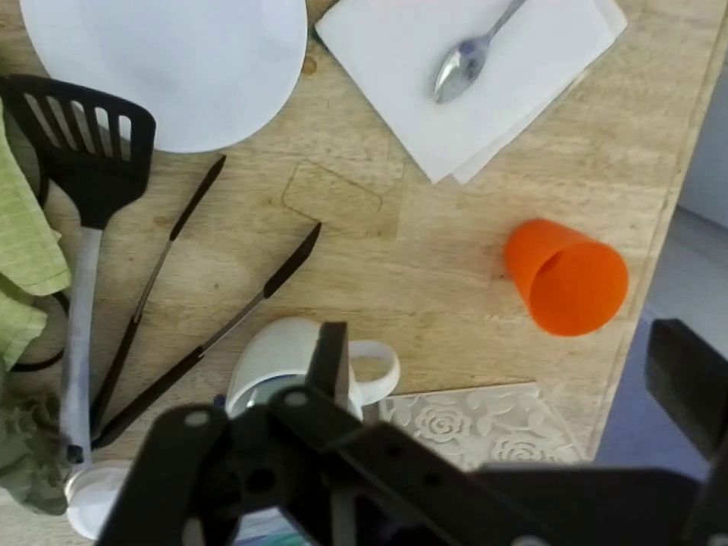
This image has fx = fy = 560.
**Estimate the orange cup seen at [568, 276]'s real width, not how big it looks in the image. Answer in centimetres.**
10.1 cm

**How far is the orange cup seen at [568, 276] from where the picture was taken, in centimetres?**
44.3 cm

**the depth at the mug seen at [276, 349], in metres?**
0.385 m

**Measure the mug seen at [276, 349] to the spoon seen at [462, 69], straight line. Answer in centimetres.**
23.6 cm

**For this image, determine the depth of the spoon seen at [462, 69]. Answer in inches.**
15.5 in

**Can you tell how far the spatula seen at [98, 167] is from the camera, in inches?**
15.1 in

